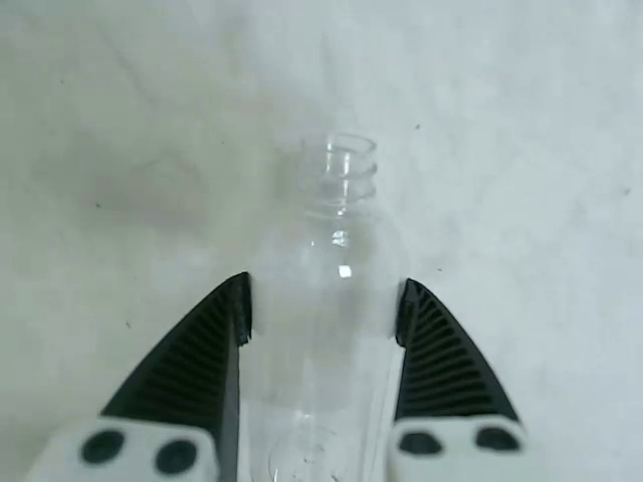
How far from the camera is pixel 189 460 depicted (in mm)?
72

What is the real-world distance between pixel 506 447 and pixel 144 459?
58 mm

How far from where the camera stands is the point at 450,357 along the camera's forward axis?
10.2cm

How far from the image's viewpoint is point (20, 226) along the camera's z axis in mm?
151

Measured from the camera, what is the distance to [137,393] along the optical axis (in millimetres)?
90

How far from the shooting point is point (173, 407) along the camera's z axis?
0.286 ft

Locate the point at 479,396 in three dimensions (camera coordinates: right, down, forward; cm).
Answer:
(3.0, 3.1, 9.1)

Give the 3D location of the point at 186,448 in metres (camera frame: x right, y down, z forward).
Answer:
(-0.023, 0.033, 0.073)

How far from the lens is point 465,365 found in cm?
9.9

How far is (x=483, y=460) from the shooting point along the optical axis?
72mm

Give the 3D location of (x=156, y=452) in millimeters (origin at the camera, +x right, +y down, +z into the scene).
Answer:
(-27, 33, 72)

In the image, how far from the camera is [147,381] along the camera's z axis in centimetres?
9.3

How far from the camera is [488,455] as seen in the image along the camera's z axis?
0.07 metres
